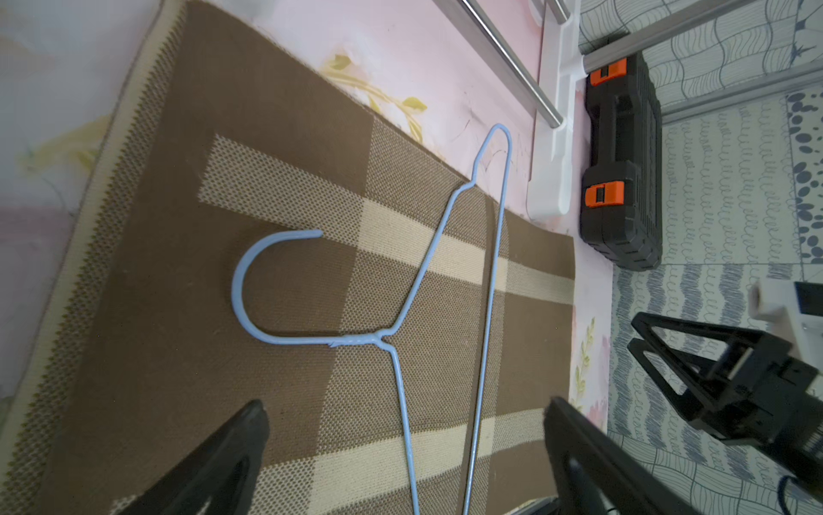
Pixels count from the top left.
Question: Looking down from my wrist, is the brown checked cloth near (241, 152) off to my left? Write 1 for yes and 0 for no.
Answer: 1

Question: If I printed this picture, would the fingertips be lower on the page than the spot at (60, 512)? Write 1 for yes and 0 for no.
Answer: 0.

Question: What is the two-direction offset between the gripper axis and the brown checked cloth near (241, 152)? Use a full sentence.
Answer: Aligning the claw with the brown checked cloth near (241, 152) in the gripper's own frame takes 8 cm to the left and 6 cm up.

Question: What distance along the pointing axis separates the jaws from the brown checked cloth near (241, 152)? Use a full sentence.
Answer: The brown checked cloth near (241, 152) lies ahead of the gripper tips, along the gripper axis, by 9 cm.

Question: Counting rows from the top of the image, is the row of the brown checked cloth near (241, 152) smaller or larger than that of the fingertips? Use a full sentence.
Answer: The row number is smaller for the brown checked cloth near (241, 152).

